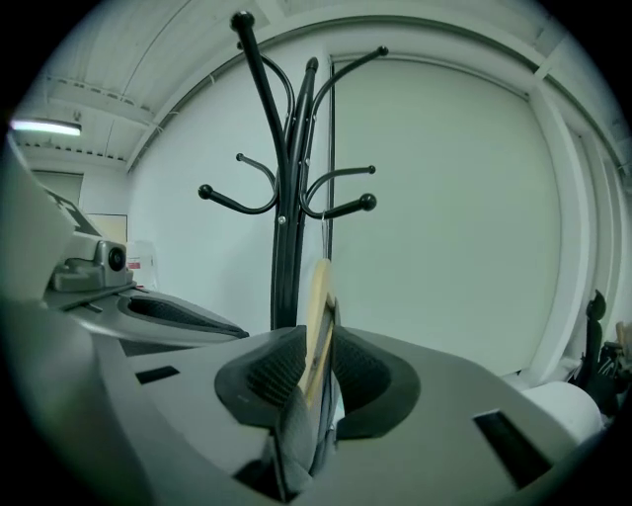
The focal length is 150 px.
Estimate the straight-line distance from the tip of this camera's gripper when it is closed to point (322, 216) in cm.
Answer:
15.0

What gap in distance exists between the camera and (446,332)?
20.19 inches

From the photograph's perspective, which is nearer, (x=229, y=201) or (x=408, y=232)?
(x=229, y=201)

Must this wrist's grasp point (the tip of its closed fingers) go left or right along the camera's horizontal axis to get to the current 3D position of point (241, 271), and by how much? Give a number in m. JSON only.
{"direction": "left", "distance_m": 0.328}

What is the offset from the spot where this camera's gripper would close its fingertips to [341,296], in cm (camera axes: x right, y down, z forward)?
(11.1, 14.1, 51.8)

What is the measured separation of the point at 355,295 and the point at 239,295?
1.694 feet

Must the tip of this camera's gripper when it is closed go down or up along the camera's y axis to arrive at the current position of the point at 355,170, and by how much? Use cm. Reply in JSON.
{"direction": "up", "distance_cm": 25.8}

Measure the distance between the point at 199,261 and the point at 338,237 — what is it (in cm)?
72.7

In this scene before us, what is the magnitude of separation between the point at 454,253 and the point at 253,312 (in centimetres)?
92.8

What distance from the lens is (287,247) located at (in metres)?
0.241

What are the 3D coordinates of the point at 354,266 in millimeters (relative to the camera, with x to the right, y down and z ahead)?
(155, 60, 611)

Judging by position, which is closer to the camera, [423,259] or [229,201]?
[229,201]

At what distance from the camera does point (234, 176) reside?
2.069ft

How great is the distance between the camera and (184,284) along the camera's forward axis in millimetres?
718

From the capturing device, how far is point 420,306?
54.8cm

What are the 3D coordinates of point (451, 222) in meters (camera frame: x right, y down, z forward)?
(0.590, -0.128, 0.517)

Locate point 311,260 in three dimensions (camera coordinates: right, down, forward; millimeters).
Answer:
(-21, 33, 575)

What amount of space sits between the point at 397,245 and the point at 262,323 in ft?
2.193

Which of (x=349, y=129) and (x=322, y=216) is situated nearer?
(x=322, y=216)

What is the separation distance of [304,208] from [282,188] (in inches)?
1.81

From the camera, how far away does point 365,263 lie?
60.0cm

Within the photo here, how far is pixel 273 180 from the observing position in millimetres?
265

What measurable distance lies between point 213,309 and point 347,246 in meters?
0.744

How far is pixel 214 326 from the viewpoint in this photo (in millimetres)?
82

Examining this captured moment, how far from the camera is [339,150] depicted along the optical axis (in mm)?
616
